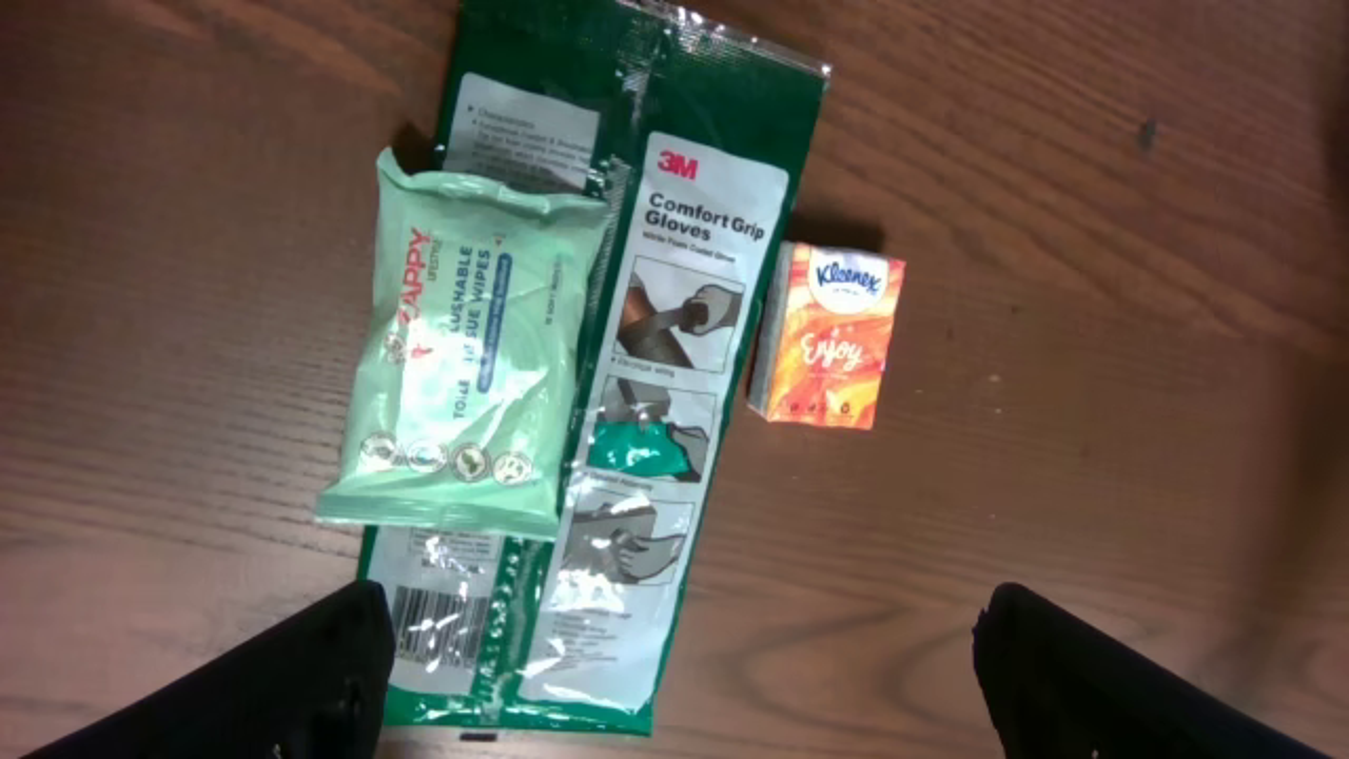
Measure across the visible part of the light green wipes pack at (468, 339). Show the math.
Real size: about 12.4 cm
Endpoints: (436, 526), (496, 181)
Size in the image = sqrt((496 - 436)^2 + (526 - 181)^2) = 350 px
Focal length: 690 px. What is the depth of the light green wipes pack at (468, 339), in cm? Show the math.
Depth = focal length * real size / size in the image = 690 * 12.4 / 350 = 24.4 cm
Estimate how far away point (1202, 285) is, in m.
0.37
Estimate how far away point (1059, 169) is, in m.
0.32
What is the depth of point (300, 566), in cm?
26.6
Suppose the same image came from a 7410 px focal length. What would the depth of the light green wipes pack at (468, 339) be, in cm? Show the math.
Depth = focal length * real size / size in the image = 7410 * 12.4 / 350 = 262.5 cm
